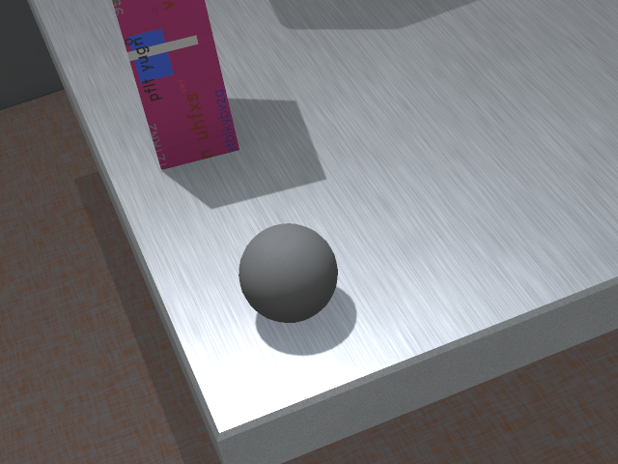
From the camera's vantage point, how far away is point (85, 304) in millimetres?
1766

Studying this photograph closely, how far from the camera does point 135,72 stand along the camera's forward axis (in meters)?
0.552

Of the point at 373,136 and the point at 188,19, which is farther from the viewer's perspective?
the point at 373,136

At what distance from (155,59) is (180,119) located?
3.5cm

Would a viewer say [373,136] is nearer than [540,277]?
No

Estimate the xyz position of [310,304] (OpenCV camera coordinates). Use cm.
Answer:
(0.1, 2.8, 48.0)

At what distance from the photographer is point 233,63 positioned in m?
0.651

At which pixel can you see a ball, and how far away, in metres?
(288, 273), 0.474 metres

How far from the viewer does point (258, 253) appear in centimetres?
47.9

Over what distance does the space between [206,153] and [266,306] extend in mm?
131

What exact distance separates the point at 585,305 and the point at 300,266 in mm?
117

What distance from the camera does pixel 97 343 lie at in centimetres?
170.3

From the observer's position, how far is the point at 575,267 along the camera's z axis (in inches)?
19.70

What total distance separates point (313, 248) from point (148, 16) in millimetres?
136

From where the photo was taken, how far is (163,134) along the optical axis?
0.577 meters

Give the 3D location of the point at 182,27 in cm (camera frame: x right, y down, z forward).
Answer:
(-5.6, -9.0, 54.3)

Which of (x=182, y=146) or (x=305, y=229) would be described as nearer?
(x=305, y=229)

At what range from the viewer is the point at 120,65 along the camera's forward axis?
2.185 ft
